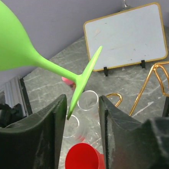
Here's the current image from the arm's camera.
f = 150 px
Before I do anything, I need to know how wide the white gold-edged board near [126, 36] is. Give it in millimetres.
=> 211 millimetres.
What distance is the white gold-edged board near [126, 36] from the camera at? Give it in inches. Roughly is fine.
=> 23 inches.
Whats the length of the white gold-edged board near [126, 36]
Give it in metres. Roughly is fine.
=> 0.30 metres.
